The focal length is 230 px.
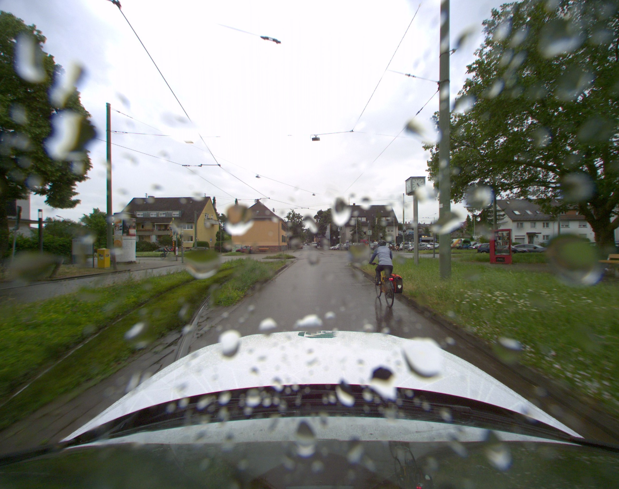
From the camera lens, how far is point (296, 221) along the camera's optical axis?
241 ft

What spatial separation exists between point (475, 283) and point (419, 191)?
7613mm

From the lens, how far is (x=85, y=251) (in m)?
15.6

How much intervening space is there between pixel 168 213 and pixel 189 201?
19.0 ft

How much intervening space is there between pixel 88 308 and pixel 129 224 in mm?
17263

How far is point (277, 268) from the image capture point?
13025 mm

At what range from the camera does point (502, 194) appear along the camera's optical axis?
19.7m

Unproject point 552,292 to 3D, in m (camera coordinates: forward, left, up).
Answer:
(4.54, -4.68, -0.96)

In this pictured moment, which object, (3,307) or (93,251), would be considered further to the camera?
(93,251)

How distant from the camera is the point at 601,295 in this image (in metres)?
4.33

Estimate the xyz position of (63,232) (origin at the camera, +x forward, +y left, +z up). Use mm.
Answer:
(18787, 20332, 817)

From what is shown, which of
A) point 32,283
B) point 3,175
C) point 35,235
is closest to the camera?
point 32,283

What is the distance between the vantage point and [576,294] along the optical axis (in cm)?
446

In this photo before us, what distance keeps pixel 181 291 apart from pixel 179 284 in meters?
1.69

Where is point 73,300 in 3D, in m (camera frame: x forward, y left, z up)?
(5.56, 5.76, -1.35)

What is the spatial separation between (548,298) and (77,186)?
21.2 m

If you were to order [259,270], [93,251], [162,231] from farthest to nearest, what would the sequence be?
[162,231] → [93,251] → [259,270]

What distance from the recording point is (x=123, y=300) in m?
5.88

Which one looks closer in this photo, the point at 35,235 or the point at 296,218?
the point at 35,235

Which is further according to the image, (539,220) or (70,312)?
(539,220)

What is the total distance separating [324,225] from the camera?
65.8 meters

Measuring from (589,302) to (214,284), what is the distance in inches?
374

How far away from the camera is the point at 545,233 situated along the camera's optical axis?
170 ft
